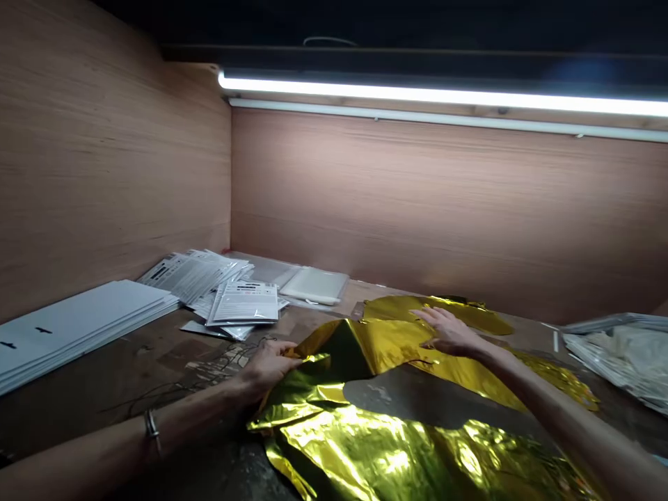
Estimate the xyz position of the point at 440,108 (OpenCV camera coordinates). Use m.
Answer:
(0.216, -0.384, 0.448)

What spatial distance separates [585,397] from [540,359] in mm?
91

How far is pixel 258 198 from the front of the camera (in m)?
0.68

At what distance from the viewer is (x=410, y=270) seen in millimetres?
668

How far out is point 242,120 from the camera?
0.57 metres

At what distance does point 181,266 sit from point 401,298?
588 mm

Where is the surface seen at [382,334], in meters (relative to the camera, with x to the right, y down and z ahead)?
(0.100, 0.229, 0.448)

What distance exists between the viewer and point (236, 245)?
0.78 meters

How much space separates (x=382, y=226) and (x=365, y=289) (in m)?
0.26

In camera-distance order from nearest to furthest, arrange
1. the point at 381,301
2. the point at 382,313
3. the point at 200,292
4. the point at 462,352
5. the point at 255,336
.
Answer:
the point at 462,352 < the point at 255,336 < the point at 200,292 < the point at 382,313 < the point at 381,301

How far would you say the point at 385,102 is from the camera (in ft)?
1.51

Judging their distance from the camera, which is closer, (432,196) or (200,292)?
(200,292)

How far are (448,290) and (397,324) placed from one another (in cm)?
27.1

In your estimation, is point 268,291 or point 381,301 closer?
point 268,291

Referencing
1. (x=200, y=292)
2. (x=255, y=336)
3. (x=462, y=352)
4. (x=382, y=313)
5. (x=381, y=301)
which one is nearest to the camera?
(x=462, y=352)

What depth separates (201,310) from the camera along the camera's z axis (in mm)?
436

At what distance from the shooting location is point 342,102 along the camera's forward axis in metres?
0.47

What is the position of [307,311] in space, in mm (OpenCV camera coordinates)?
(-63, 189, 507)

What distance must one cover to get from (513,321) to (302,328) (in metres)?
0.59

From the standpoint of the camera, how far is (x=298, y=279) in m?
0.64

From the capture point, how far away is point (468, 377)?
0.38 meters

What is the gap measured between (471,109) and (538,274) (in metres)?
0.55

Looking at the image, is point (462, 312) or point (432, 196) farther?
point (462, 312)
